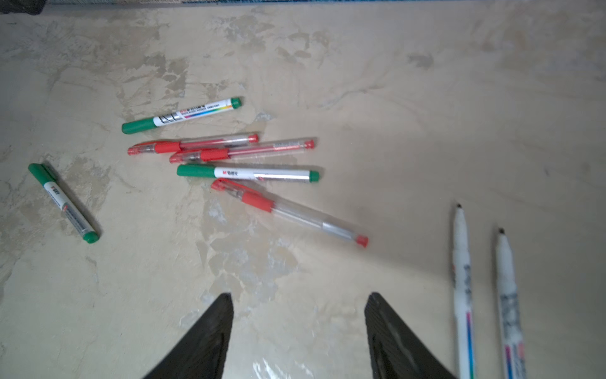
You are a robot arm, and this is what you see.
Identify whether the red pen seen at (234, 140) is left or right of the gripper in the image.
left

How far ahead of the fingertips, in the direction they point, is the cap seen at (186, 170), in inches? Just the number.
5.3

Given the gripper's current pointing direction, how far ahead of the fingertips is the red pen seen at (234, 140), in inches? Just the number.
5.9

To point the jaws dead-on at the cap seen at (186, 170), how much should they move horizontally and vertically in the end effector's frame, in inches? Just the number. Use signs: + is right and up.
(-4.3, 0.2)

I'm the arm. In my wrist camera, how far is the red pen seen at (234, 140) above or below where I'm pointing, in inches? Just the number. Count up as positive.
1.2

